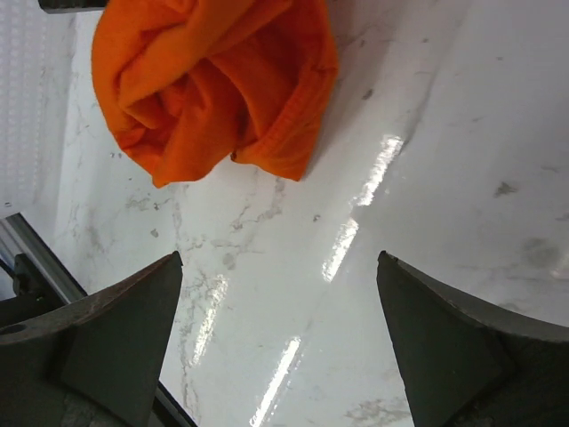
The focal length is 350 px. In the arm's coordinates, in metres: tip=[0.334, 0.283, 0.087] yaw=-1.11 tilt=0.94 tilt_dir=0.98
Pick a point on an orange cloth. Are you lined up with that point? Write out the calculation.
Orange cloth: pixel (202, 80)
Going straight down, the gripper lands at: (347, 239)
Gap right in the picture ≈ -0.040 m
Gap up in the picture ≈ 0.083 m
Picture right, in the arm's axes = (cos(yaw), sin(yaw)) = (cos(-1.11), sin(-1.11)) = (0.445, -0.896)
Picture up, in the arm's axes = (-sin(yaw), cos(yaw)) = (0.896, 0.445)
Move = gap right * picture right + gap up * picture up = -0.040 * (0.445, -0.896) + 0.083 * (0.896, 0.445) = (0.057, 0.073) m
Target = tip + move = (0.334, 0.283) + (0.057, 0.073) = (0.391, 0.356) m
Distance to move = sqrt(0.057^2 + 0.073^2) = 0.093 m
Lined up (within 0.02 m)? 0.093 >= 0.02, so no
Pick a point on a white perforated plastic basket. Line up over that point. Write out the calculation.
White perforated plastic basket: pixel (22, 18)
Going straight down, the gripper lands at: (347, 239)
Gap right in the picture ≈ -0.360 m
Gap up in the picture ≈ 0.212 m
Picture right, in the arm's axes = (cos(yaw), sin(yaw)) = (cos(-1.11), sin(-1.11)) = (0.445, -0.896)
Picture up, in the arm's axes = (-sin(yaw), cos(yaw)) = (0.896, 0.445)
Move = gap right * picture right + gap up * picture up = -0.360 * (0.445, -0.896) + 0.212 * (0.896, 0.445) = (0.030, 0.417) m
Target = tip + move = (0.334, 0.283) + (0.030, 0.417) = (0.364, 0.700) m
Distance to move = sqrt(0.030^2 + 0.417^2) = 0.418 m
Lined up already (within 0.02 m)? 0.418 >= 0.02, so no
